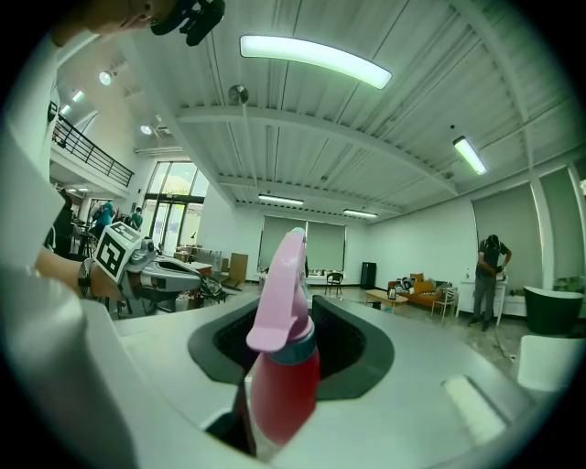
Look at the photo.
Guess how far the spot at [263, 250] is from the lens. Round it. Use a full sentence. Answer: The spot at [263, 250] lies at roughly 5.3 m from the camera.
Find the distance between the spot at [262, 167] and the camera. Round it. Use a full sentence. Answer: From the lens, the spot at [262, 167] is about 2.8 m away.
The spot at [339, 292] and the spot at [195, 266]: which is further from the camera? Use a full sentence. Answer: Of the pair the spot at [339, 292] and the spot at [195, 266], the one farther out is the spot at [339, 292].
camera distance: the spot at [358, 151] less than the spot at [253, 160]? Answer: yes
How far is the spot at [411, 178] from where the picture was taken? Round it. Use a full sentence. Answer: The camera's distance to the spot at [411, 178] comes out to 2.4 m.
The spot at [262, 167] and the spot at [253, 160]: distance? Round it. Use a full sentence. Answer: Between the spot at [262, 167] and the spot at [253, 160], the distance is 0.4 m.
